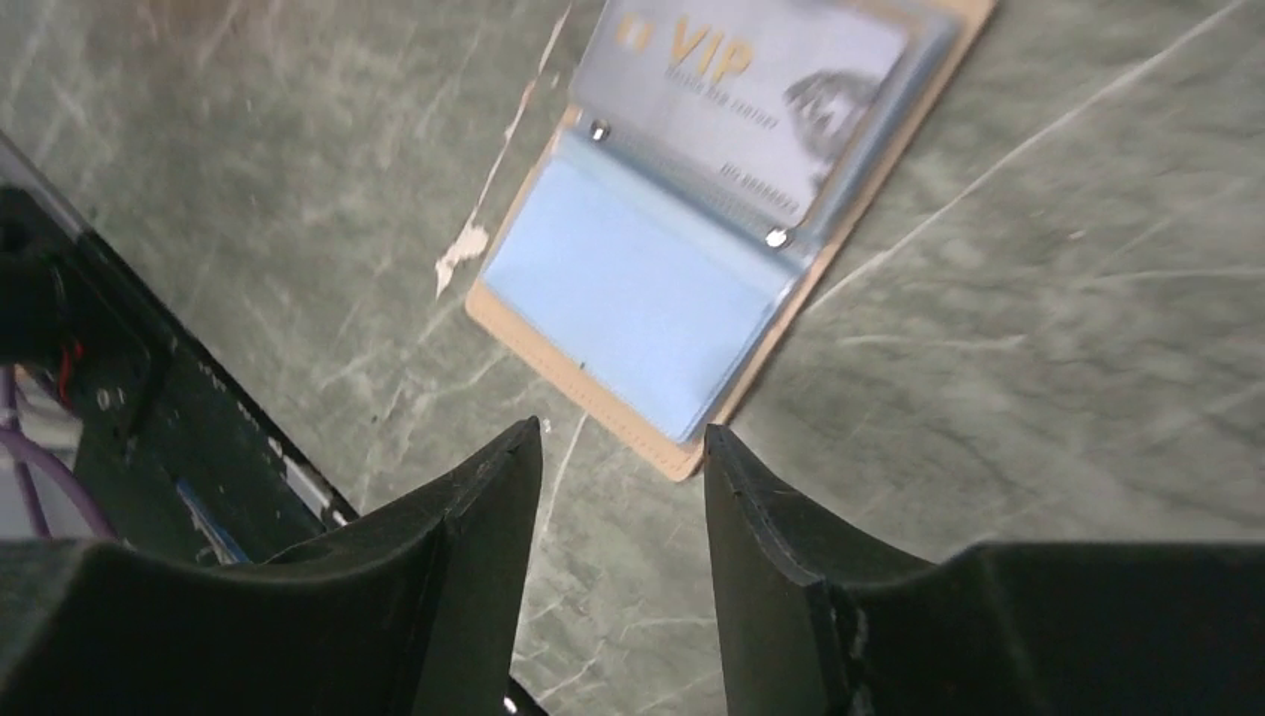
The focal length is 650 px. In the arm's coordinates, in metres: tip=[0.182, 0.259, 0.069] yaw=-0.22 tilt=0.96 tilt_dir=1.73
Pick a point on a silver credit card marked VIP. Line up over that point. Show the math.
Silver credit card marked VIP: pixel (746, 91)
Where the gripper would land: (716, 415)
Error right in the picture ≈ 0.017 m
Error up in the picture ≈ 0.091 m
Picture right, in the arm's axes = (cos(yaw), sin(yaw)) = (cos(-0.22), sin(-0.22)) = (0.976, -0.218)
Picture up, in the arm's axes = (-sin(yaw), cos(yaw)) = (0.218, 0.976)
Move = error right × picture right + error up × picture up = 0.017 × (0.976, -0.218) + 0.091 × (0.218, 0.976) = (0.036, 0.085) m
New position = tip + move = (0.182, 0.259) + (0.036, 0.085) = (0.218, 0.344) m
Distance to move = √(0.036² + 0.085²) = 0.092 m
Already lined up (within 0.02 m)? 0.092 ≥ 0.02, so no
